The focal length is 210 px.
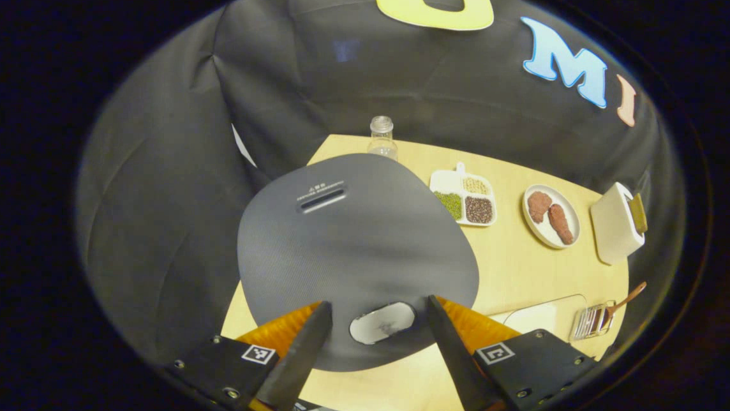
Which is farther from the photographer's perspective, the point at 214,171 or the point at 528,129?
the point at 214,171

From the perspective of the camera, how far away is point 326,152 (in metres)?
0.63

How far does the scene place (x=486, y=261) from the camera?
0.34 meters

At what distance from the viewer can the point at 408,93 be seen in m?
0.51

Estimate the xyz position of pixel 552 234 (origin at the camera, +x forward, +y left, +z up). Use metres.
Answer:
(0.347, -0.474, -0.076)

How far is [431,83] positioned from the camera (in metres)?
0.46

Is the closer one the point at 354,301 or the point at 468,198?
the point at 354,301

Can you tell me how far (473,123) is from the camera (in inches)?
20.73

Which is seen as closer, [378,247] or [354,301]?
[354,301]

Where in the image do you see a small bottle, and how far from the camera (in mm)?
(381,136), 376 mm

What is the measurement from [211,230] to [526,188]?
3.586ft

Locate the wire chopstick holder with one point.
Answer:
(590,321)

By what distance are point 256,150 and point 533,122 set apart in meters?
1.05

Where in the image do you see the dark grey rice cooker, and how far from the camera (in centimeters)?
(353, 248), 17.7 centimeters

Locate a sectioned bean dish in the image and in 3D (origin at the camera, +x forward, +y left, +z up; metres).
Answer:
[466,199], at (0.436, -0.239, 0.019)

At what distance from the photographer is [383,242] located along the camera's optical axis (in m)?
0.18

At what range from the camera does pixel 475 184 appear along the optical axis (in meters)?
0.47

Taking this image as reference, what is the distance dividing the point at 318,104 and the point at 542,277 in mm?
848

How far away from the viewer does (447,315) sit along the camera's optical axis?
0.361 feet

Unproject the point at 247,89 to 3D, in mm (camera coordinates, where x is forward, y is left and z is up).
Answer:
(508, 418, 461)

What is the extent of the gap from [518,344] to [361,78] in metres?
0.68

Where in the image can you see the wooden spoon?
(632, 295)
